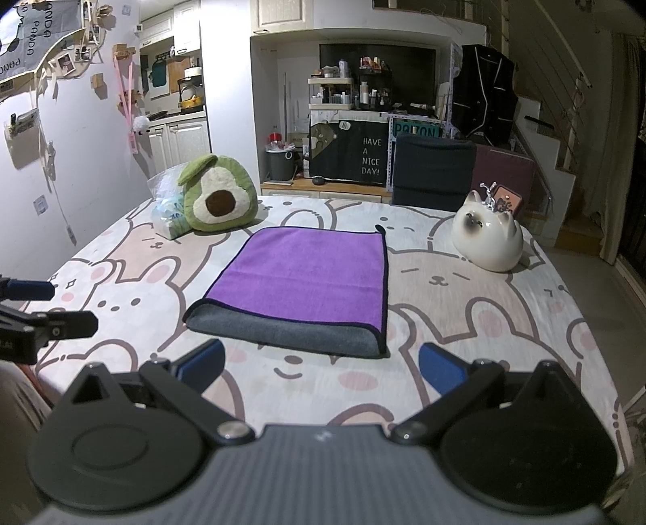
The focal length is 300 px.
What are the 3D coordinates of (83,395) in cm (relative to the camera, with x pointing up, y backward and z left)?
(-3.6, -6.2, 7.1)

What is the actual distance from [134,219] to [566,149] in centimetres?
273.4

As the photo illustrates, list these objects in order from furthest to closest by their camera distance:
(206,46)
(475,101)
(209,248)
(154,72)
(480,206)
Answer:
1. (154,72)
2. (206,46)
3. (475,101)
4. (209,248)
5. (480,206)

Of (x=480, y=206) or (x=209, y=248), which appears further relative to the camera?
(x=209, y=248)

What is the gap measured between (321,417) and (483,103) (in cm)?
214.4

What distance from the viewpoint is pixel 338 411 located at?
32.4 centimetres

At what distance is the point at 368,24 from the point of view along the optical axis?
1.479 m

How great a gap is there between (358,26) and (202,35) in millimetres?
1222

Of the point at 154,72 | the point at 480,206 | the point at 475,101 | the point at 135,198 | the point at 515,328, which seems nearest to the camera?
the point at 515,328

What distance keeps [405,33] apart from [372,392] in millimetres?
2236

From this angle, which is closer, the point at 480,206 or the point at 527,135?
the point at 480,206

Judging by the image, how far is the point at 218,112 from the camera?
2.074 m

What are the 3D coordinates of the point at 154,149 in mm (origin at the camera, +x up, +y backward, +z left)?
(1193, -2374, 1606)

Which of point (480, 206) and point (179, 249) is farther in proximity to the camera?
point (179, 249)

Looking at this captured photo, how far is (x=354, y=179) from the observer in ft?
7.584

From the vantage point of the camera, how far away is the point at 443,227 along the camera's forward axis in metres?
0.688

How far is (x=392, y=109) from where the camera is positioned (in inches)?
81.43

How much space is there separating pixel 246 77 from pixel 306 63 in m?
0.595

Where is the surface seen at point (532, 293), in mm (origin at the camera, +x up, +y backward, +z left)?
(-37, -475, -403)

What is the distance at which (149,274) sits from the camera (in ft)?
1.798

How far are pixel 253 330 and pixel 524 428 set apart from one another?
0.391 m

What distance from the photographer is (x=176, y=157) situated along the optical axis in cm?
240.8

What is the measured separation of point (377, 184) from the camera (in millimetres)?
2290
